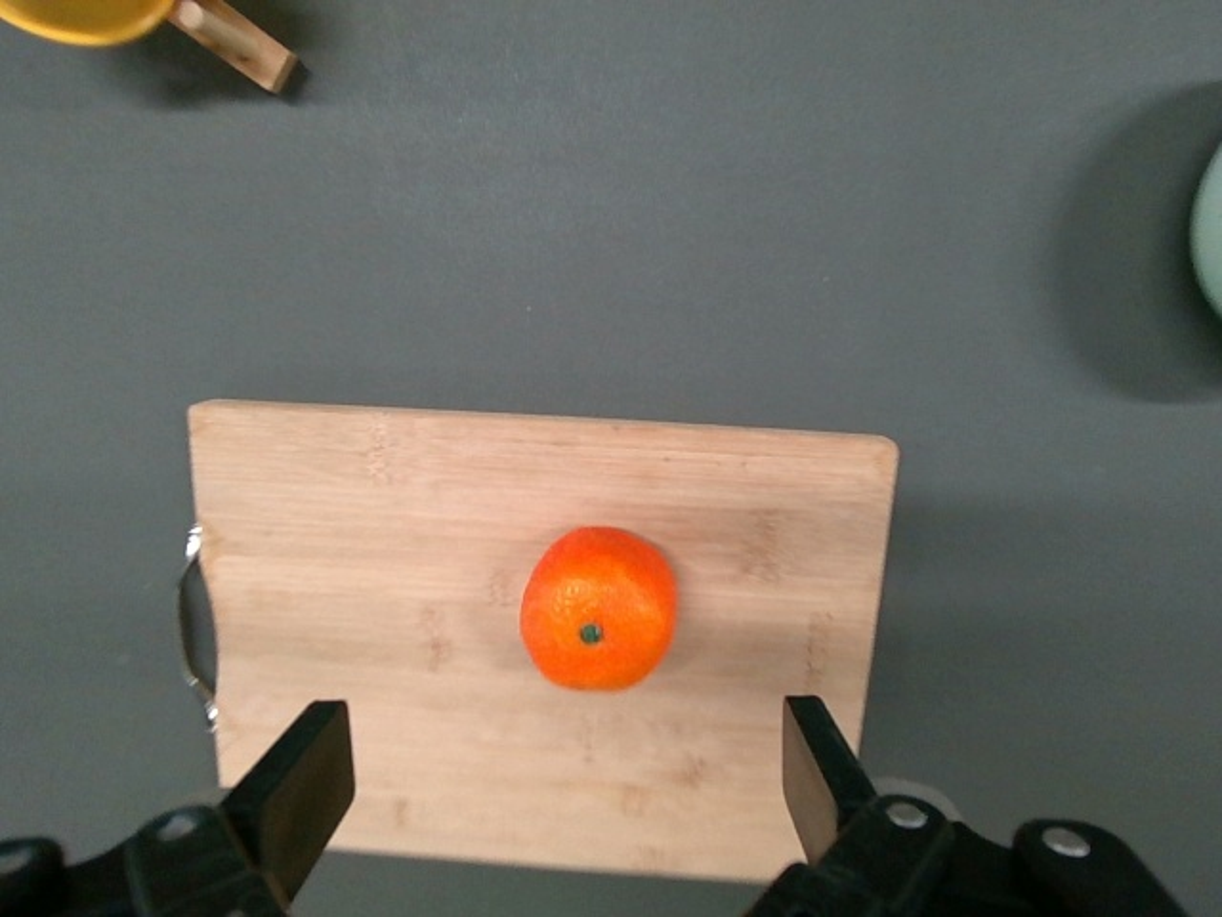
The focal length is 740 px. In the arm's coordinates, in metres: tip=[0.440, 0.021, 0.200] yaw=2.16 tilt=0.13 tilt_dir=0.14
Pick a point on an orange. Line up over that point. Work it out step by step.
Orange: at (600, 597)
Spot straight below the gripper: (617, 517)
Gap right in the image ≈ -0.004 m
Gap up in the image ≈ -0.019 m
Image right, in the arm's axes = (cos(yaw), sin(yaw)) = (cos(2.16), sin(2.16)) = (-0.556, 0.831)
Image up, in the arm's axes = (-sin(yaw), cos(yaw)) = (-0.831, -0.556)
Move = gap right × image right + gap up × image up = -0.004 × (-0.556, 0.831) + (-0.019) × (-0.831, -0.556) = (0.018, 0.007) m
New position = tip + move = (0.440, 0.021) + (0.018, 0.007) = (0.458, 0.028) m
Length of the move = √(0.018² + 0.007²) = 0.019 m
Lined up to begin with (within 0.02 m)? 0.019 < 0.02, so yes
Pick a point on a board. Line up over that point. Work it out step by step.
Board: at (375, 539)
Spot straight below the gripper: (617, 517)
Gap right in the image ≈ -0.118 m
Gap up in the image ≈ -0.011 m
Image right, in the arm's axes = (cos(yaw), sin(yaw)) = (cos(2.16), sin(2.16)) = (-0.556, 0.831)
Image up, in the arm's axes = (-sin(yaw), cos(yaw)) = (-0.831, -0.556)
Move = gap right × image right + gap up × image up = -0.118 × (-0.556, 0.831) + (-0.011) × (-0.831, -0.556) = (0.075, -0.092) m
New position = tip + move = (0.440, 0.021) + (0.075, -0.092) = (0.515, -0.071) m
Length of the move = √(0.075² + (-0.092)²) = 0.119 m
Lined up to begin with (within 0.02 m)? 0.119 ≥ 0.02, so no
